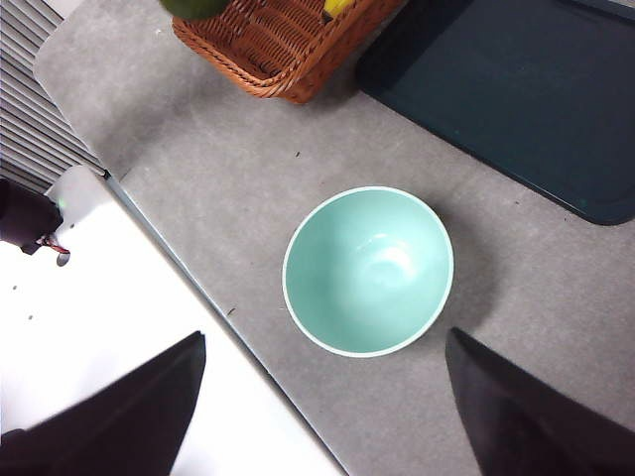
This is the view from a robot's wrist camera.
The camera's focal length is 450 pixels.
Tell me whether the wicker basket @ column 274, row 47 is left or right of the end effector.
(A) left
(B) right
(A)
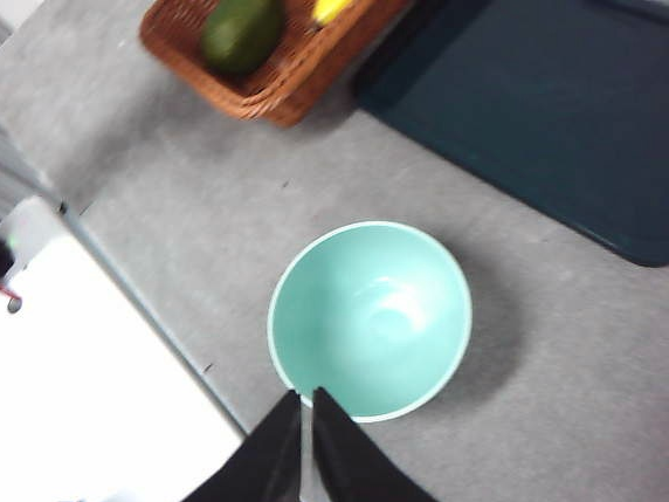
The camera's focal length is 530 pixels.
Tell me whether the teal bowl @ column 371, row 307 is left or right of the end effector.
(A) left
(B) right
(B)
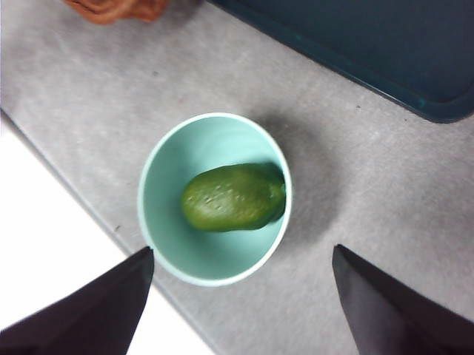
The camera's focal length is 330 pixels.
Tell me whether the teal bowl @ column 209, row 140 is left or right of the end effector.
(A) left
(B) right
(A)
